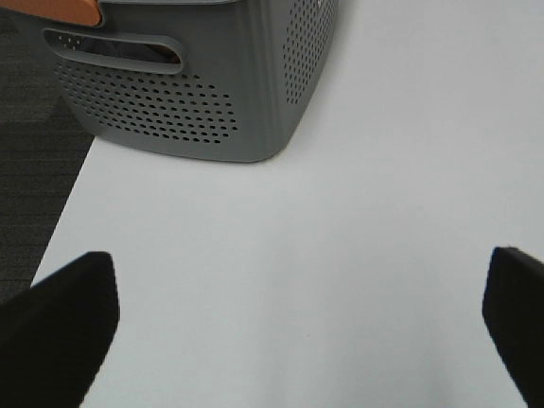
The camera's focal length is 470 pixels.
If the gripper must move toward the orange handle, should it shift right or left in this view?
left
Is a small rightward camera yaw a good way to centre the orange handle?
no
